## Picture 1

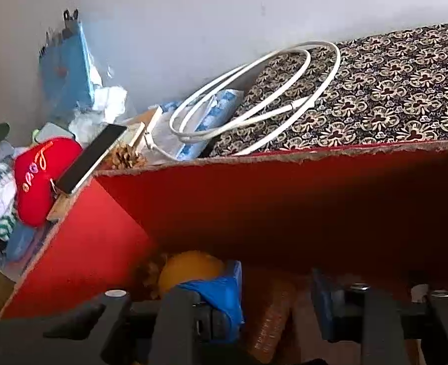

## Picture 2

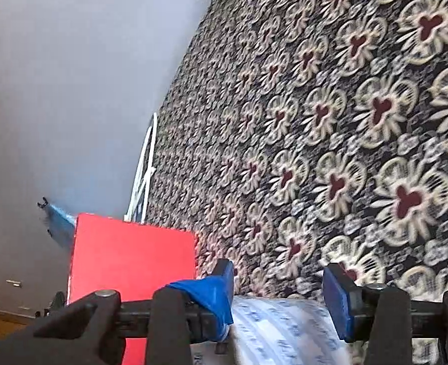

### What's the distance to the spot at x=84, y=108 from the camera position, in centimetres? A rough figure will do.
80

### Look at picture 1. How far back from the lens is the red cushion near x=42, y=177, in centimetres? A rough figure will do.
65

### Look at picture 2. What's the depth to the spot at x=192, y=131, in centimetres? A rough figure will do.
51

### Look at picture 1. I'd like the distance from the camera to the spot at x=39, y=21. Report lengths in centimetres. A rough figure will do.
80

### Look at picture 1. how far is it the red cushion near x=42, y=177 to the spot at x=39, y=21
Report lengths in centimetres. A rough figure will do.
44

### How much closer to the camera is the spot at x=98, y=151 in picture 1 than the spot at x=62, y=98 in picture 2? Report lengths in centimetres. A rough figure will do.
13

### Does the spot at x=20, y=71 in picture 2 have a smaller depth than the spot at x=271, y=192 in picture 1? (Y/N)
N

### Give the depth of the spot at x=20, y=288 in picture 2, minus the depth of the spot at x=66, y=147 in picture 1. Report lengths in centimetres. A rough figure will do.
110

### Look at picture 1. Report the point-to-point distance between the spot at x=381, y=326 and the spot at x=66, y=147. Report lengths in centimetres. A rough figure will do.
73

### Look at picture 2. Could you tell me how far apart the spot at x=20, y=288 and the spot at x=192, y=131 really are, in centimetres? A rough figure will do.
183

